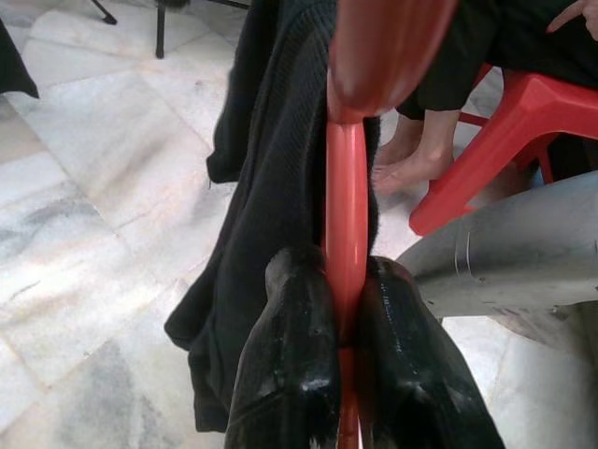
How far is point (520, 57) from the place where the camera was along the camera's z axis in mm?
640

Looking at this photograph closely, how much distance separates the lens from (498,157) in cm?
75.1

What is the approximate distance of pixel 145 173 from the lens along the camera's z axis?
94.7 centimetres

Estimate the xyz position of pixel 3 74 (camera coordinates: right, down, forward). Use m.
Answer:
(-0.696, -0.351, 0.877)

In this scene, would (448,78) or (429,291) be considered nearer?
(429,291)

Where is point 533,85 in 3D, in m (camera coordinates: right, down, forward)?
(0.397, -0.239, 0.642)

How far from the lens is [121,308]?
0.786m

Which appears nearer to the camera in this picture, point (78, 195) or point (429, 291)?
point (429, 291)

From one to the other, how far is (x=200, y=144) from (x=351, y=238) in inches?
39.45

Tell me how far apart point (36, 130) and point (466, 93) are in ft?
3.370

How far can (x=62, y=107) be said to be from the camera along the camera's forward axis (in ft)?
3.317

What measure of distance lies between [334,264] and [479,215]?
32.3 cm

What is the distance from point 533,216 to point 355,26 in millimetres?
298

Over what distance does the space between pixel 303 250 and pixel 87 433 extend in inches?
31.26

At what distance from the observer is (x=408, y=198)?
1.024 metres

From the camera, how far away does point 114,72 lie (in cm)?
109.4

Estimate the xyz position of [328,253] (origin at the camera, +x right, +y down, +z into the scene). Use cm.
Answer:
(0.5, 0.6, 7.8)

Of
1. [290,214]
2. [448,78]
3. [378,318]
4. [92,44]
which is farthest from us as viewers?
[92,44]

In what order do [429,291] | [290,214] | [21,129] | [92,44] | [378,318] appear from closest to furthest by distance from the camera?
[378,318] → [290,214] → [429,291] → [21,129] → [92,44]

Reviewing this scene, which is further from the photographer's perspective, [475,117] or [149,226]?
[475,117]

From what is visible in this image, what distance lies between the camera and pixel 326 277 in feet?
0.258

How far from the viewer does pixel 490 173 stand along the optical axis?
78.9 centimetres

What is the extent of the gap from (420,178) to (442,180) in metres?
0.050
